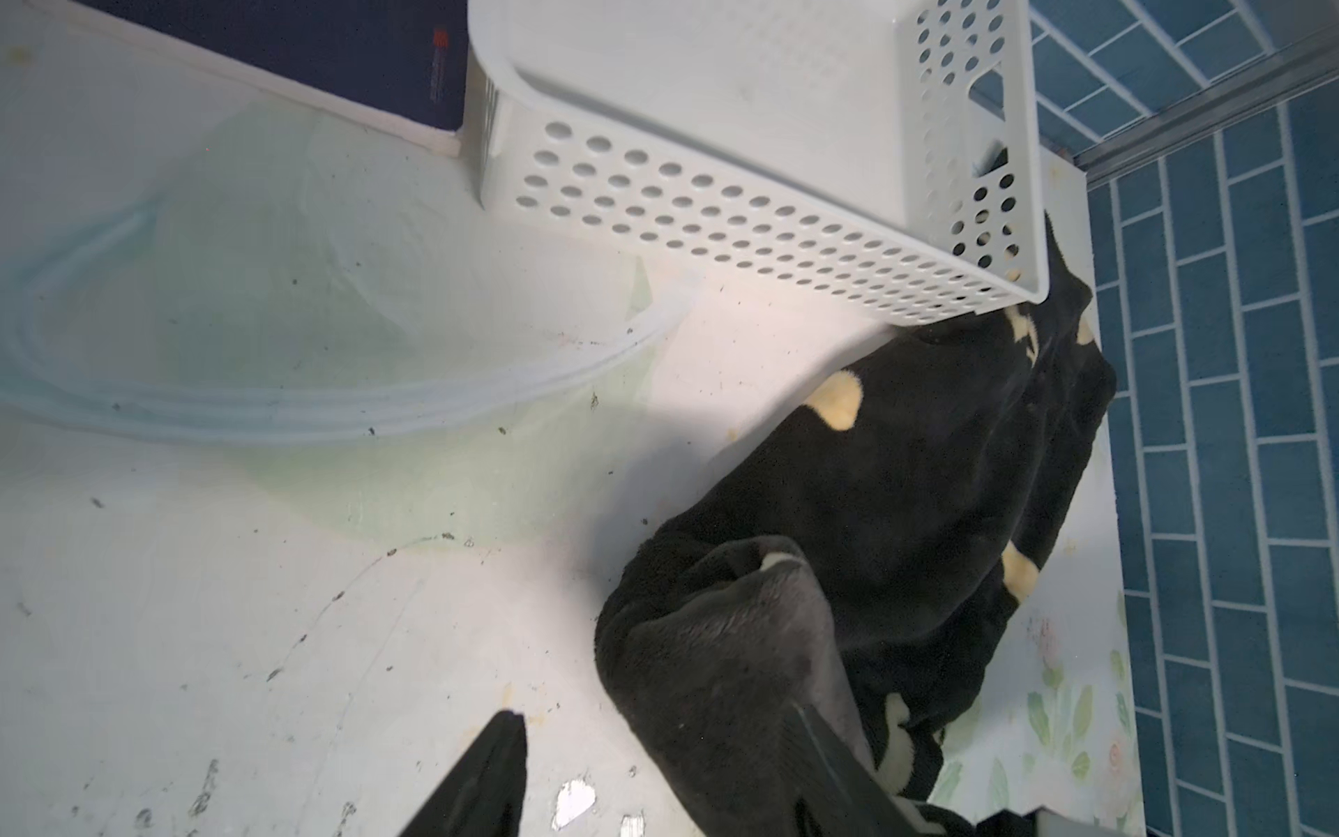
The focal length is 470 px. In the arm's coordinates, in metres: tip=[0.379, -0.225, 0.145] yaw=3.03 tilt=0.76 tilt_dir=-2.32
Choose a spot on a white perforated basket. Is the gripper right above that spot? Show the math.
White perforated basket: pixel (750, 134)
Spot straight below the gripper: (514, 586)
Offset right in the picture ~ 0.130 m
Offset up in the picture ~ 0.242 m
Picture right, in the arm's axes = (cos(yaw), sin(yaw)) = (cos(3.03), sin(3.03)) = (-0.994, 0.111)
Picture up, in the arm's axes = (-sin(yaw), cos(yaw)) = (-0.111, -0.994)
Move = offset right * picture right + offset up * picture up = 0.130 * (-0.994, 0.111) + 0.242 * (-0.111, -0.994) = (-0.156, -0.226) m
Goal = tip + move = (0.379, -0.225) + (-0.156, -0.226) = (0.223, -0.451) m
Distance to move = sqrt((-0.156)**2 + (-0.226)**2) = 0.275 m
Lined up (within 0.02 m)? 0.275 >= 0.02, so no
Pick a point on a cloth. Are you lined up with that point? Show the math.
Cloth: pixel (913, 480)
Spot straight below the gripper: (514, 586)
Offset right in the picture ~ 0.244 m
Offset up in the picture ~ 0.046 m
Picture right, in the arm's axes = (cos(yaw), sin(yaw)) = (cos(3.03), sin(3.03)) = (-0.994, 0.111)
Picture up, in the arm's axes = (-sin(yaw), cos(yaw)) = (-0.111, -0.994)
Move = offset right * picture right + offset up * picture up = 0.244 * (-0.994, 0.111) + 0.046 * (-0.111, -0.994) = (-0.248, -0.019) m
Goal = tip + move = (0.379, -0.225) + (-0.248, -0.019) = (0.131, -0.244) m
Distance to move = sqrt((-0.248)**2 + (-0.019)**2) = 0.249 m
Lined up (within 0.02 m)? 0.249 >= 0.02, so no
